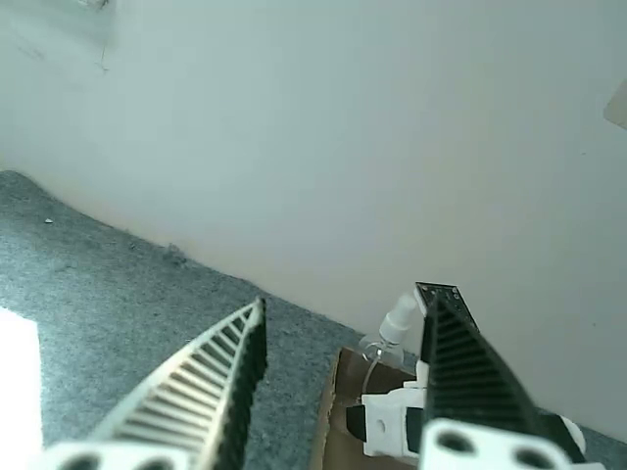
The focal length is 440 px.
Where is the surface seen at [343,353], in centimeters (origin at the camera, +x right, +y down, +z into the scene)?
(3.2, 11.6, 44.0)

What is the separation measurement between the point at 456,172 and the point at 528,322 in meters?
0.210

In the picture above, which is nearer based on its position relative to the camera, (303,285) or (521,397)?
(521,397)

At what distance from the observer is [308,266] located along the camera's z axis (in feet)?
1.866

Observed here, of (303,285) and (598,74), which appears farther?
(303,285)

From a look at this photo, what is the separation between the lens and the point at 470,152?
1.573ft

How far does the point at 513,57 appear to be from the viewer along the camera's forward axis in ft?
1.427

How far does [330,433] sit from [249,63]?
0.391 metres

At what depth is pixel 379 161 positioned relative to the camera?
503mm

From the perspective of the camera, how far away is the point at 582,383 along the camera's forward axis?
0.553 m

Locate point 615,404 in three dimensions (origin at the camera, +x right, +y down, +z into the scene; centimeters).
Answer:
(38.3, 21.1, 55.4)

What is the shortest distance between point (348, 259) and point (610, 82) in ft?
1.075

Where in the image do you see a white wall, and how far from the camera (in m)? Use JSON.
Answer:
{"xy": [344, 127], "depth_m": 0.496}

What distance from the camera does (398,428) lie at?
0.275 m

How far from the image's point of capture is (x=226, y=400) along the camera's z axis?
0.089m

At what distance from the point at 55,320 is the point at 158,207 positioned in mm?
207

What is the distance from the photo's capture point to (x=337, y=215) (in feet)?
1.763

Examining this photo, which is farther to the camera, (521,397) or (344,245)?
(344,245)

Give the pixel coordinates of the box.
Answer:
(329,416)
